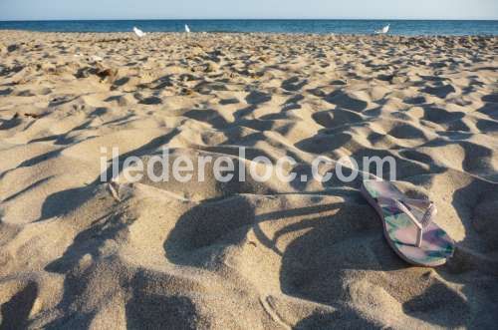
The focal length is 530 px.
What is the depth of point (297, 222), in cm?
95.1
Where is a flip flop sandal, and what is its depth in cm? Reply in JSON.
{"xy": [409, 225], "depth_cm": 96.3}
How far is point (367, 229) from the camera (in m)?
0.962
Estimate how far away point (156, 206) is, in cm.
98.6
